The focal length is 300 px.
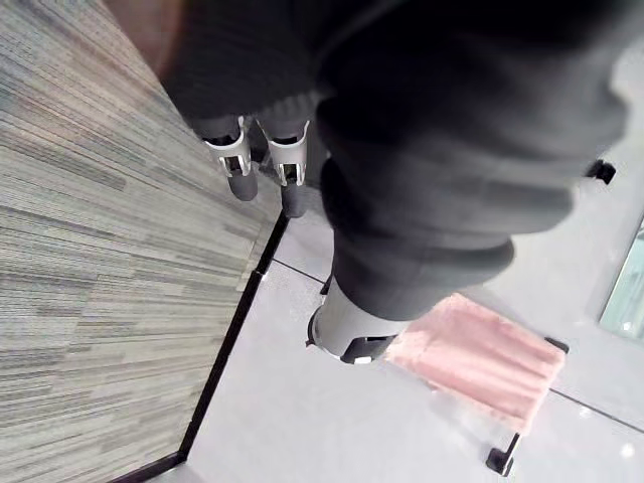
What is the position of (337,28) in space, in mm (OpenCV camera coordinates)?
(2, -59, 79)

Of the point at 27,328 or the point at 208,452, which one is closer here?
the point at 27,328

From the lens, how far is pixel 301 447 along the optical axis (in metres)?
1.021

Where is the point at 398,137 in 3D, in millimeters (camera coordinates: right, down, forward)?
(20, -34, 88)

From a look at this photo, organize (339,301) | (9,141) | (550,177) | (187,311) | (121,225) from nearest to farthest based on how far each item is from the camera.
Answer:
1. (550,177)
2. (339,301)
3. (9,141)
4. (121,225)
5. (187,311)

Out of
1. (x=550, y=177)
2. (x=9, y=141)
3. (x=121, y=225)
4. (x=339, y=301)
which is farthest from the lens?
(x=121, y=225)

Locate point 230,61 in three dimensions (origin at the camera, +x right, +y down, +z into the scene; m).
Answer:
(-0.024, -0.047, 0.074)

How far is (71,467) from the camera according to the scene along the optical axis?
831mm

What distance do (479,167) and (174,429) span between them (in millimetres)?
1410

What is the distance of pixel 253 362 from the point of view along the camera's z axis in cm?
114.2

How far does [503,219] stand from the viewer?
10.4 cm

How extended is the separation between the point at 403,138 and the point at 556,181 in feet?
0.176

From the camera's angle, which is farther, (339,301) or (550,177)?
(339,301)

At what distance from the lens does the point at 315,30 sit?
0.082 meters

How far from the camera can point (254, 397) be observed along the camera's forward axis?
1.115 metres

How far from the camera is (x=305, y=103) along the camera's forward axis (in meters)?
0.084

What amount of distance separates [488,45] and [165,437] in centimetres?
142.5

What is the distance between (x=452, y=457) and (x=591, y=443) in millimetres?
345

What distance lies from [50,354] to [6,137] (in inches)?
18.74

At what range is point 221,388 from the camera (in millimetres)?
1170

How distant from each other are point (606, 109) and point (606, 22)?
0.093 feet

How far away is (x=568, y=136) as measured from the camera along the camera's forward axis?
82 millimetres

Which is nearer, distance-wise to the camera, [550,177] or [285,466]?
[550,177]
